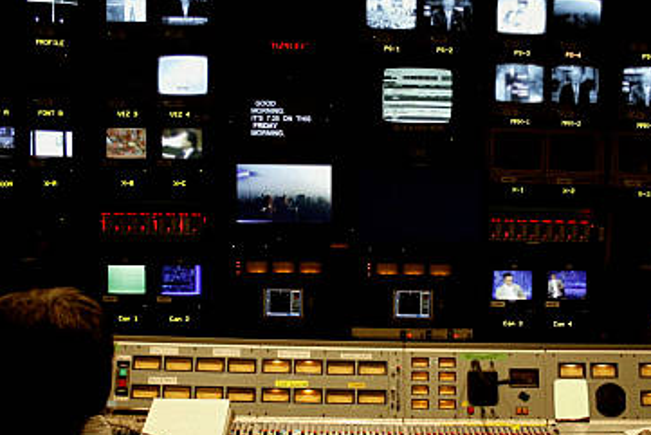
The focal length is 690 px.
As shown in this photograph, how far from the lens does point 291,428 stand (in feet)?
5.76

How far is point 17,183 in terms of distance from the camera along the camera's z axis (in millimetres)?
3760

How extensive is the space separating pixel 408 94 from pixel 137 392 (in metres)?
2.40

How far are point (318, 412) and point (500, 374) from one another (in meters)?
0.50

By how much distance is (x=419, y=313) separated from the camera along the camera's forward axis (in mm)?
3724

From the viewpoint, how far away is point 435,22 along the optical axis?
373 centimetres

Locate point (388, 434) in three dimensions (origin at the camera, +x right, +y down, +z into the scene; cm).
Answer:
(16, 55, 174)

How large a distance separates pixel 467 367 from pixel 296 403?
467 mm

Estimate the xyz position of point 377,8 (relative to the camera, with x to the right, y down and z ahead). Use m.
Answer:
(0.29, -1.13, 3.73)

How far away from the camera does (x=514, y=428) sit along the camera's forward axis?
1.76 meters

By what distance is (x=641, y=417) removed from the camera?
181cm

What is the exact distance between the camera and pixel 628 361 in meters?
1.84

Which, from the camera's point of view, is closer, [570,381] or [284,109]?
[570,381]

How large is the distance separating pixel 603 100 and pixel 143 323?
281 centimetres

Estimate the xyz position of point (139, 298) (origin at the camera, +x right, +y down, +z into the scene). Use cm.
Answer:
(-100, 44, 380)

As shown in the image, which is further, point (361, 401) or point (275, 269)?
point (275, 269)

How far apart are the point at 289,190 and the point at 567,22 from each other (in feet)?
5.85

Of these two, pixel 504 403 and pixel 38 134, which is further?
pixel 38 134

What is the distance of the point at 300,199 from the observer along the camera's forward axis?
375 cm

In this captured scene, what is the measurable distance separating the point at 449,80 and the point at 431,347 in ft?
7.19

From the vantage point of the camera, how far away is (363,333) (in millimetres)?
3656
